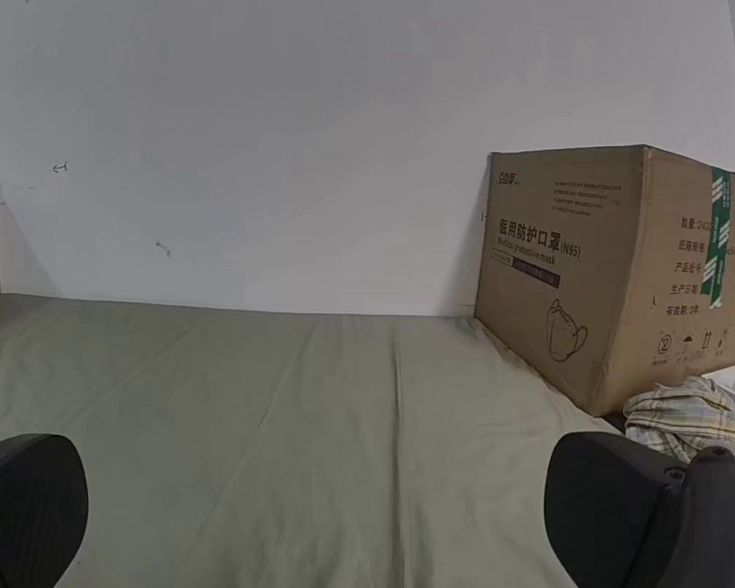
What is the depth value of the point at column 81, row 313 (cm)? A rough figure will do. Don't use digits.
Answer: Ninety-one centimetres
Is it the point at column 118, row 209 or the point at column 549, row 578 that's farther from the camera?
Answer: The point at column 118, row 209
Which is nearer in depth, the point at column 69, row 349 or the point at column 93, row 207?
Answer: The point at column 69, row 349
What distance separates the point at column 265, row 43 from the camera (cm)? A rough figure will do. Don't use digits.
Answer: Ninety-four centimetres
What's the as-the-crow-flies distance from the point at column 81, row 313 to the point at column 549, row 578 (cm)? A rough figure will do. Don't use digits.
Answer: One hundred twelve centimetres
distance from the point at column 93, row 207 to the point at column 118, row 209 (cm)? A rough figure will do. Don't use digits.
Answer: Eight centimetres
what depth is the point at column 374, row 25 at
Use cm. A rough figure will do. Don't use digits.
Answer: Ninety-seven centimetres
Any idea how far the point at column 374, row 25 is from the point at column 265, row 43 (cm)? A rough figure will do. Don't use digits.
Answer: Thirty-one centimetres
